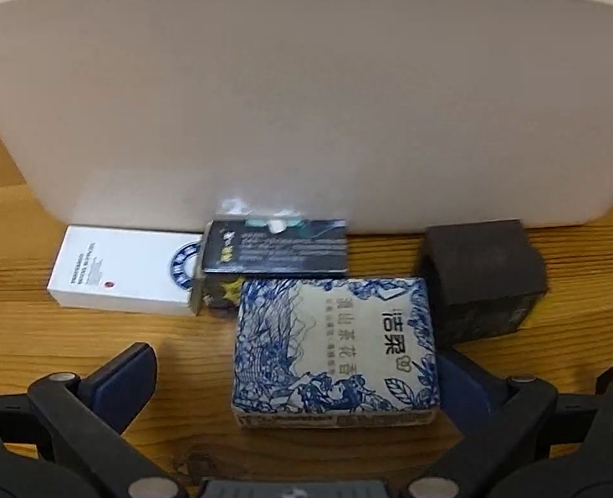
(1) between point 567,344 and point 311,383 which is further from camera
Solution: Point 567,344 is more distant.
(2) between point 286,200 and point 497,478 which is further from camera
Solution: Point 286,200 is more distant.
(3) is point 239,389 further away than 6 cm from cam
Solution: Yes
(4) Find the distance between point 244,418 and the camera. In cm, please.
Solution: I'd say 13.5 cm.
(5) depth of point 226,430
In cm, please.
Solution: About 15.1 cm from the camera.
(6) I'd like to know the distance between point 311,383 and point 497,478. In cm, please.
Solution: The distance is about 7.2 cm.
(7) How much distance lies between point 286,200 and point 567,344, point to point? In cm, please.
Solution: The distance is about 12.6 cm.
